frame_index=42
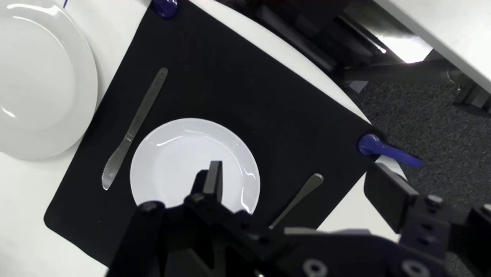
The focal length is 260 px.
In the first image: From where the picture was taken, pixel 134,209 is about 41.9 centimeters away.
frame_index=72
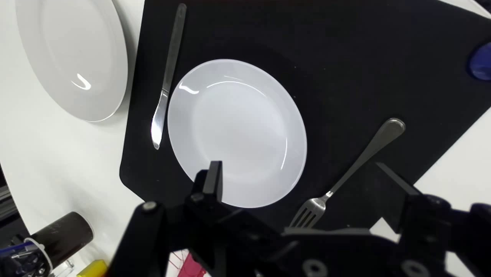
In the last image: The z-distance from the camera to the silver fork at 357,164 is 28.0 centimeters.
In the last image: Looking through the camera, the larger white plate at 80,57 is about 41.5 centimeters away.
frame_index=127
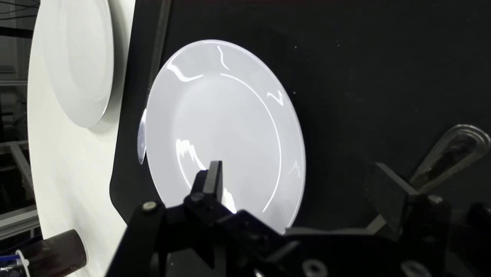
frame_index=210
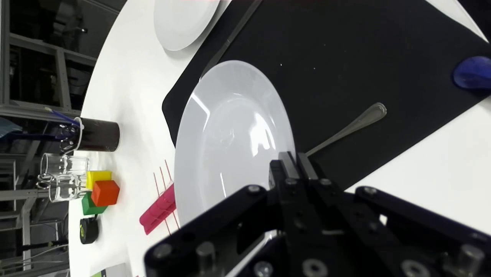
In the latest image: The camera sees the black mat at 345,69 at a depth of 32.0 centimeters.
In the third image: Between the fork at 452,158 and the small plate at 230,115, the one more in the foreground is the fork.
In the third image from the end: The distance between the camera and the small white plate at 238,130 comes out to 32.9 centimeters.
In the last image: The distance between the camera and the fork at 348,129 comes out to 30.9 centimeters.
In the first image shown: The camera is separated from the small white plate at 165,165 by 39.1 centimeters.
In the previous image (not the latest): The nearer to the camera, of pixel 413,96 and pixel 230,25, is pixel 413,96.
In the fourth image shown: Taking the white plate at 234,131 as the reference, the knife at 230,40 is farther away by 21.0 centimeters.
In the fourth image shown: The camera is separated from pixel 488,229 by 22.8 centimeters.
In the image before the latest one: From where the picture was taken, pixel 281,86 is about 18.4 centimeters away.
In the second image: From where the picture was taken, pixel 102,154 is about 49.3 centimeters away.
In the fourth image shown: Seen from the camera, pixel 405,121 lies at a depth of 27.4 centimeters.
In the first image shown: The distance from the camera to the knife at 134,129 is 38.9 centimeters.
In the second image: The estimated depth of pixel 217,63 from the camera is 30.0 centimeters.
